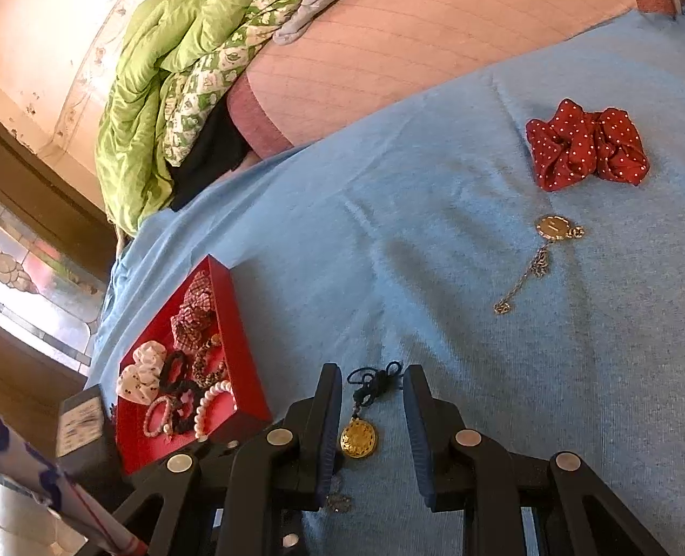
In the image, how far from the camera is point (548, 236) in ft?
0.60

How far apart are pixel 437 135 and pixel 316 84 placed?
0.25 metres

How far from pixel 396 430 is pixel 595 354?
12.1 centimetres

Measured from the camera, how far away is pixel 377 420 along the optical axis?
18.9cm

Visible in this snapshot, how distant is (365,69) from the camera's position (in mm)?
415

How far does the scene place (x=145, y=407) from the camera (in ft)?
1.20

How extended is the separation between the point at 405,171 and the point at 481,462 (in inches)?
11.16

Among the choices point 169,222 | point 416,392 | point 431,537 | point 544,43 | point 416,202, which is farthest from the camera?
point 169,222

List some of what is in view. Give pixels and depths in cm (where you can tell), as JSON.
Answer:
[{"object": "gold chain pendant", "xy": [553, 228]}, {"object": "red dotted scrunchie", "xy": [585, 145], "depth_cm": 15.7}]

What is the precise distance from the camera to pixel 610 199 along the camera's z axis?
161 mm

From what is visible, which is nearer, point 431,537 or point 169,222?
point 431,537

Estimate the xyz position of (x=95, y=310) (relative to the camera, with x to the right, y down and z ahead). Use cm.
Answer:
(-92.2, 11.0, 97.8)

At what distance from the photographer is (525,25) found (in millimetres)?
300

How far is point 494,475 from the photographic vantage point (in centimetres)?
5.8

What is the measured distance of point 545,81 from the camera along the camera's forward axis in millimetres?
258

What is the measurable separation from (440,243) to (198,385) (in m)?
0.27

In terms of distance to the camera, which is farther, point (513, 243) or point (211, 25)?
point (211, 25)

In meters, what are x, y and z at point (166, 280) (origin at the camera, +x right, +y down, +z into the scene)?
(-0.302, 0.002, 0.511)
